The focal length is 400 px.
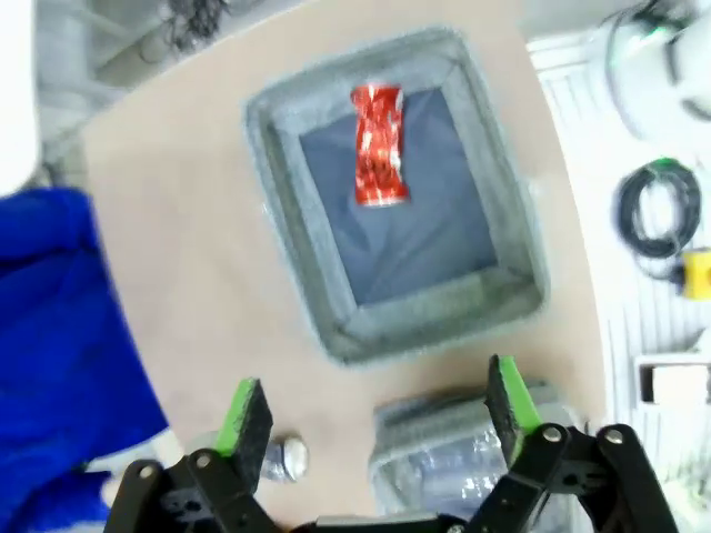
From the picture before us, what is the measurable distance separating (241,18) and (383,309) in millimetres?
1329

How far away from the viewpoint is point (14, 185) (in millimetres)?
519

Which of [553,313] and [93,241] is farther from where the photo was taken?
[93,241]

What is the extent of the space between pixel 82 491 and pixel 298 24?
0.703 metres

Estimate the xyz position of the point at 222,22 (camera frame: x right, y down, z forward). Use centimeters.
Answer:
(-49.3, -92.7, 123.9)

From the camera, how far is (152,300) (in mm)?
502

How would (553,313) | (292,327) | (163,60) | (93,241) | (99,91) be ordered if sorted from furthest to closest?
1. (163,60)
2. (99,91)
3. (93,241)
4. (292,327)
5. (553,313)

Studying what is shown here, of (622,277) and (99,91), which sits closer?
(622,277)

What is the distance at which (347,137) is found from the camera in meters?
0.409

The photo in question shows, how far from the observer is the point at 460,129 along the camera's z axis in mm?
385

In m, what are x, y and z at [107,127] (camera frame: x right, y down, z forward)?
(-0.357, -0.209, 0.476)

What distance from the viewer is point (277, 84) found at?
344 mm

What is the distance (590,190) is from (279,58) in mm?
455

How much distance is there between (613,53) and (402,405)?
1.884ft

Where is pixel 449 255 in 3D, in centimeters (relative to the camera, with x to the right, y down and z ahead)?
(9.8, -1.7, 41.4)

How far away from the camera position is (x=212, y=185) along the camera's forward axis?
45.8 centimetres

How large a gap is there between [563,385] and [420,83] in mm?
376

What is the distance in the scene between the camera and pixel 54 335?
0.426 m

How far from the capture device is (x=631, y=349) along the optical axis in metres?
0.528

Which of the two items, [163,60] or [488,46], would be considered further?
[163,60]

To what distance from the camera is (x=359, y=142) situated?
0.374 metres

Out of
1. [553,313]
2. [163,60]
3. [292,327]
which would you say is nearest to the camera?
[553,313]

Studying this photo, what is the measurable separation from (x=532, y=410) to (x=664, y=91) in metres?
0.479
